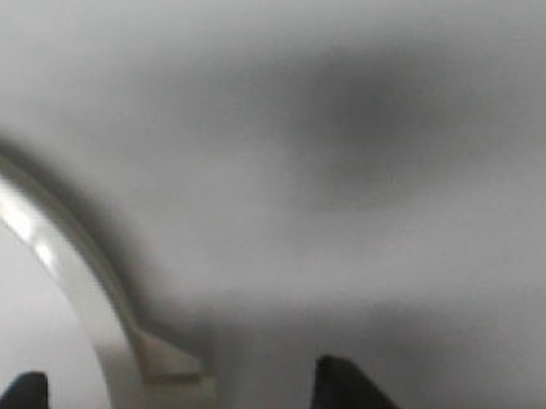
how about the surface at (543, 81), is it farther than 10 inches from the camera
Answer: no
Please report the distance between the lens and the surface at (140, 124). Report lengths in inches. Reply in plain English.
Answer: Looks like 6 inches.
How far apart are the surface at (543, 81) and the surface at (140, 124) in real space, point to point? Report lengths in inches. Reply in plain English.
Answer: Just about 3 inches.
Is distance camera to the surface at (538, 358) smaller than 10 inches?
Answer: yes
